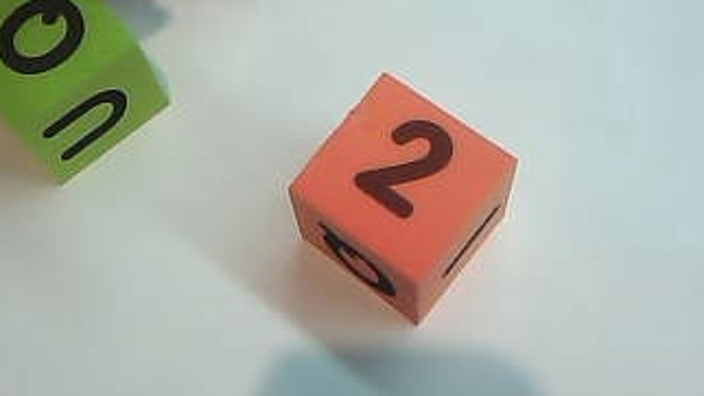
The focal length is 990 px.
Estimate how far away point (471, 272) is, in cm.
33.9
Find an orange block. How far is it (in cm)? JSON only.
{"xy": [399, 195], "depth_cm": 30.1}
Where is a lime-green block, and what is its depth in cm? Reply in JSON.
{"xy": [49, 53], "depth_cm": 33.9}
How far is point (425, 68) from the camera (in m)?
0.38
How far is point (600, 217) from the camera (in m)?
0.34
